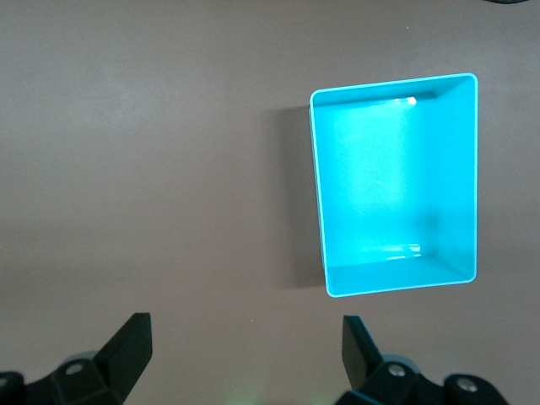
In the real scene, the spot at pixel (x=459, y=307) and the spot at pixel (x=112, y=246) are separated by 687 mm, point to point.
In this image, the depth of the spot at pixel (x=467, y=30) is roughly 550 mm.
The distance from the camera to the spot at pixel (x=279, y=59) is 557 mm.
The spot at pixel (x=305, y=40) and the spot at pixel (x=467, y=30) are 276 mm apart.
